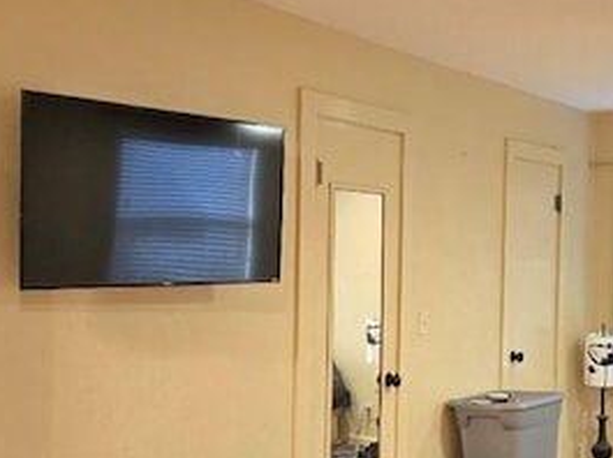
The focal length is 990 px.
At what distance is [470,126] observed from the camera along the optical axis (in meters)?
5.30

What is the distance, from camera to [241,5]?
394cm

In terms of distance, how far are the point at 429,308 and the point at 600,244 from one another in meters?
2.04

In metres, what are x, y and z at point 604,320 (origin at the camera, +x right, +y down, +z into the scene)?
(2.00, 0.61, 6.44)

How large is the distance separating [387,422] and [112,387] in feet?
5.50

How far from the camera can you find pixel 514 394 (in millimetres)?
5245

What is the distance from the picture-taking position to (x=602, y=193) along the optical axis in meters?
6.44

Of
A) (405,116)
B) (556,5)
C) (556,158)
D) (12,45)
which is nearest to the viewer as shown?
(12,45)

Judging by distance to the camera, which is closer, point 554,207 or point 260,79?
point 260,79

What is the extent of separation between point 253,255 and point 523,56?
6.10 feet

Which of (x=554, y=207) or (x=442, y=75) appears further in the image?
(x=554, y=207)

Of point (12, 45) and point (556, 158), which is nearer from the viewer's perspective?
point (12, 45)

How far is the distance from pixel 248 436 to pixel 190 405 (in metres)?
0.34

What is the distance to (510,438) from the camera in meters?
4.86

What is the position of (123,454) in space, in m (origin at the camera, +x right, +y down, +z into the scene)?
(-0.61, 0.77, 3.45)

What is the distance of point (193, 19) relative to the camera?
374 centimetres

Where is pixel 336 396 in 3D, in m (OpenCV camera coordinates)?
(0.13, 0.74, 4.37)

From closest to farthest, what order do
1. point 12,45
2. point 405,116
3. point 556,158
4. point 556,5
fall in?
point 12,45 < point 556,5 < point 405,116 < point 556,158

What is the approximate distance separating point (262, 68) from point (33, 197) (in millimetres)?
1248

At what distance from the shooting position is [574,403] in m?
6.31

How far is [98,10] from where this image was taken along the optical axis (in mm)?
3429

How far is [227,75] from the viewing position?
3871mm

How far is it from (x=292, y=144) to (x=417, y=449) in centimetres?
173
